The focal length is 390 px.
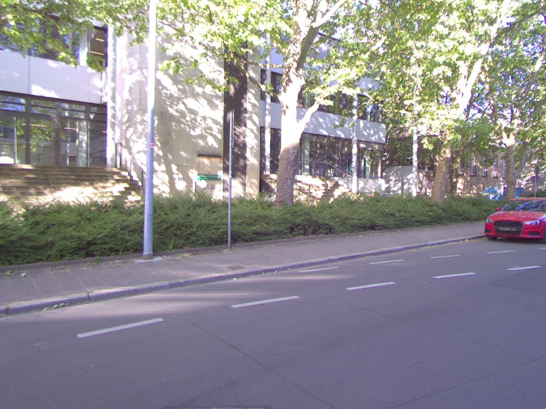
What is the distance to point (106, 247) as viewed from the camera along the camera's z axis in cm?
786

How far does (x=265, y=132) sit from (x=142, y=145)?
23.4 feet

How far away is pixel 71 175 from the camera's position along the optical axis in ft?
48.2

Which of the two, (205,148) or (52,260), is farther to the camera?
(205,148)

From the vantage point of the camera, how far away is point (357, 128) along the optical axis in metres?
26.0

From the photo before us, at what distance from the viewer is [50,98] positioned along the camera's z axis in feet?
60.6

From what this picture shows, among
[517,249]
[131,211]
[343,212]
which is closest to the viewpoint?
[131,211]

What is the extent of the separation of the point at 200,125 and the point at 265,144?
4611mm

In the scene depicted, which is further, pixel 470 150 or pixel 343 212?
pixel 470 150

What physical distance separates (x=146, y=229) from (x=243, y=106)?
12.3 meters

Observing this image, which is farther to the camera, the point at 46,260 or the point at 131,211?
the point at 131,211

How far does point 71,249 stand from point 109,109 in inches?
408

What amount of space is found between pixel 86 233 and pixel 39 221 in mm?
1242

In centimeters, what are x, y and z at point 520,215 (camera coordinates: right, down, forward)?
(780, 34, 1207)

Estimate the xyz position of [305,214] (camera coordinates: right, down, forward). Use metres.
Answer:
(0.93, 0.27, 11.23)

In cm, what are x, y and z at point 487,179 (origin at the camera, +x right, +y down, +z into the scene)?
(2972, -341, 5318)

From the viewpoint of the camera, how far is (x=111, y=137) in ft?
53.5

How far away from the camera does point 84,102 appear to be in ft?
63.5

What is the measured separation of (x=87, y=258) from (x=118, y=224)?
1037mm

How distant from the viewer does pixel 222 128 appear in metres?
18.4

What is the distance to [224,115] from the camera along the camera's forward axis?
18.5m

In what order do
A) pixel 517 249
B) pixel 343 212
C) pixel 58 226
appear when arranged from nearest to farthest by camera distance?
pixel 58 226 → pixel 517 249 → pixel 343 212

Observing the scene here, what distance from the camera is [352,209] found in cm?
1314
